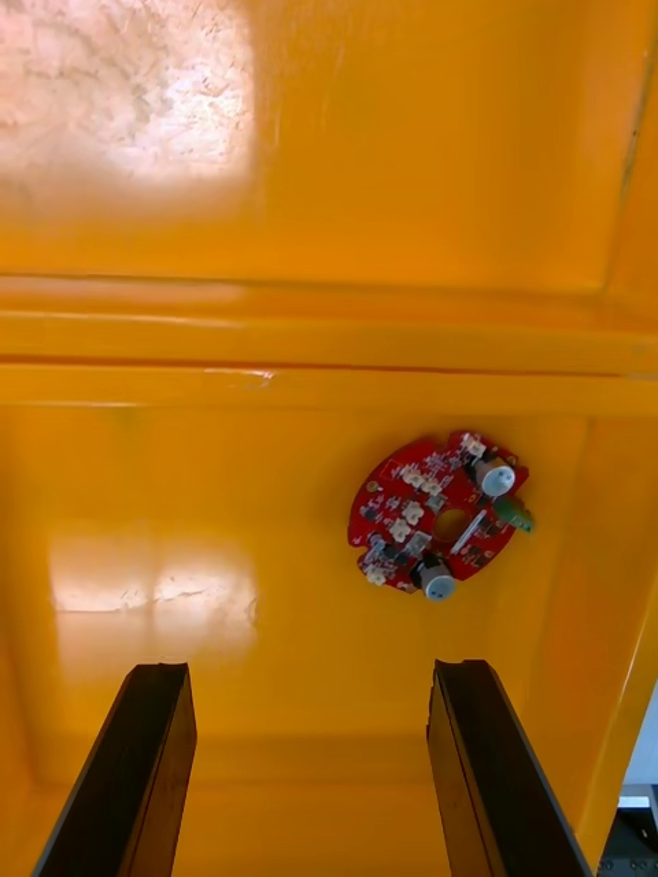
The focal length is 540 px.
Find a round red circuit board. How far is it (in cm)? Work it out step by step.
Pixel: (400, 513)
Endpoints: (348, 531), (516, 492)
Span in pixels = sqrt((516 - 348)^2 + (531 - 492)^2) = 172 px
Actual span: about 8.7 cm
Distance = focal length * actual span / span in pixels = 540 * 8.7 / 172 = 27.3 cm
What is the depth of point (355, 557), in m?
0.283
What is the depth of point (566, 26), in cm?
20.5
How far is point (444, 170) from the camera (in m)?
0.221
